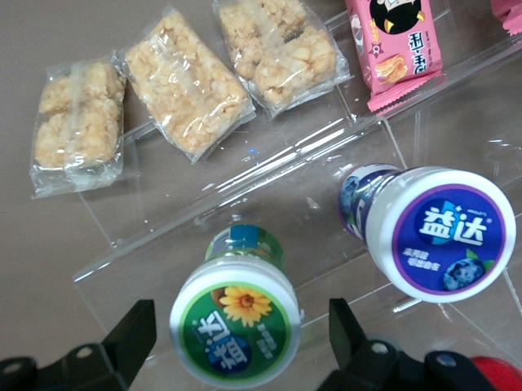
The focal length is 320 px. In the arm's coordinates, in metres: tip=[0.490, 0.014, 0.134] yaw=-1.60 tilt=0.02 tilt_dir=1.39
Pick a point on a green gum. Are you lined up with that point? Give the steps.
Green gum: at (236, 321)
Where the gripper would land: (244, 303)
Error right in the image ≈ -0.001 m
Error up in the image ≈ 0.007 m, after correcting for the viewing angle (in raw pixels, the point is below the landing spot)
Image right, in the arm's axes = (cos(yaw), sin(yaw)) = (cos(-1.60), sin(-1.60)) = (-0.029, -1.000)
Image up, in the arm's axes = (-sin(yaw), cos(yaw)) = (1.000, -0.029)
Move = error right * image right + error up * image up = -0.001 * (-0.029, -1.000) + 0.007 * (1.000, -0.029) = (0.007, 0.001) m
Goal = tip + move = (0.490, 0.014) + (0.007, 0.001) = (0.497, 0.015) m
Distance to move = sqrt(0.007^2 + 0.001^2) = 0.007 m
Lined up (within 0.02 m)? 0.007 < 0.02, so yes
